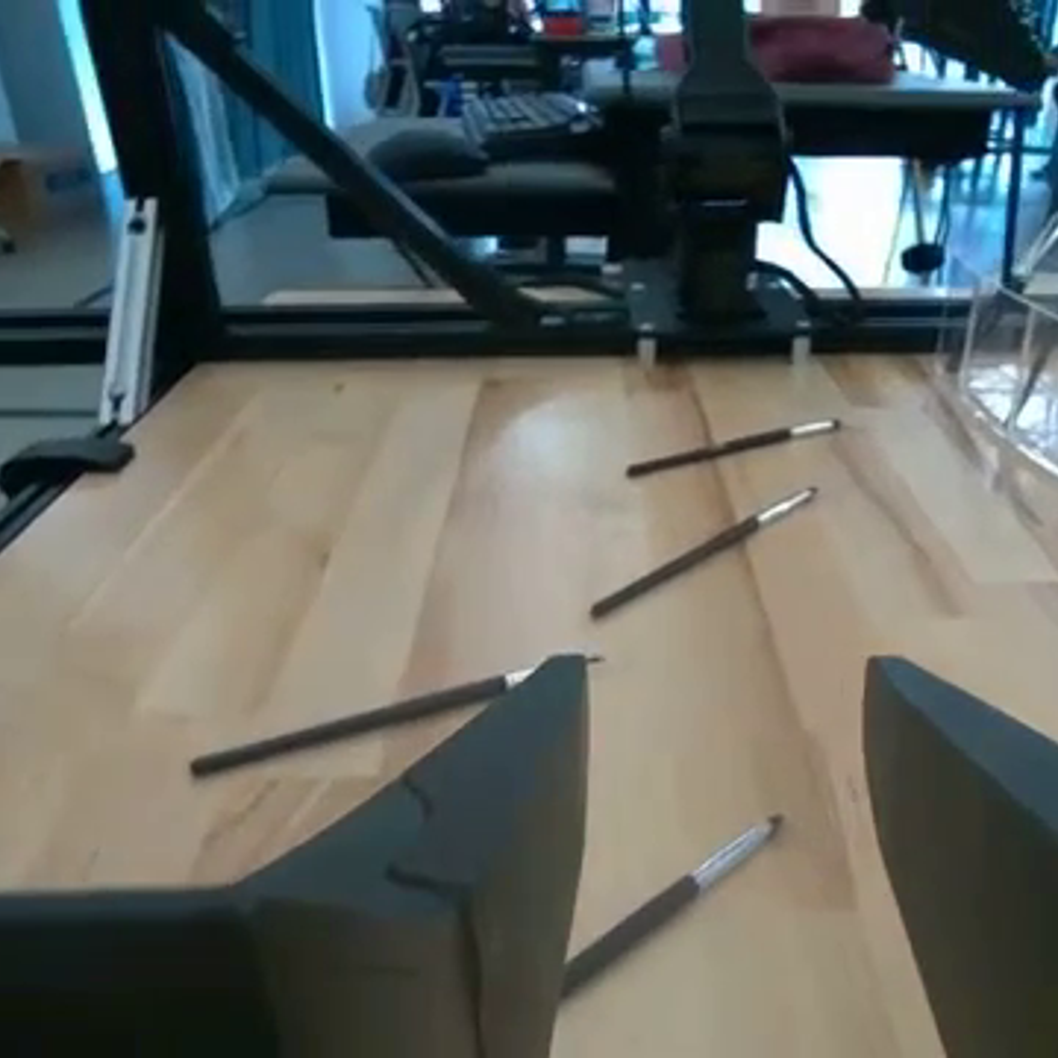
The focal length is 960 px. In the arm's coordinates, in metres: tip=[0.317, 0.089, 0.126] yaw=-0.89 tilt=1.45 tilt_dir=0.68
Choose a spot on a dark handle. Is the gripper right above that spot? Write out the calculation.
Dark handle: at (603, 953)
Spot straight below the gripper: below the image
Offset right in the image ≈ -0.022 m
Offset up in the image ≈ 0.083 m
Image right, in the arm's axes = (cos(yaw), sin(yaw)) = (cos(-0.89), sin(-0.89)) = (0.629, -0.777)
Image up, in the arm's axes = (-sin(yaw), cos(yaw)) = (0.777, 0.629)
Move = offset right × image right + offset up × image up = -0.022 × (0.629, -0.777) + 0.083 × (0.777, 0.629) = (0.051, 0.069) m
New position = tip + move = (0.317, 0.089) + (0.051, 0.069) = (0.368, 0.158) m
Length of the move = √(0.051² + 0.069²) = 0.086 m
Lined up (within 0.02 m)? 0.086 ≥ 0.02, so no
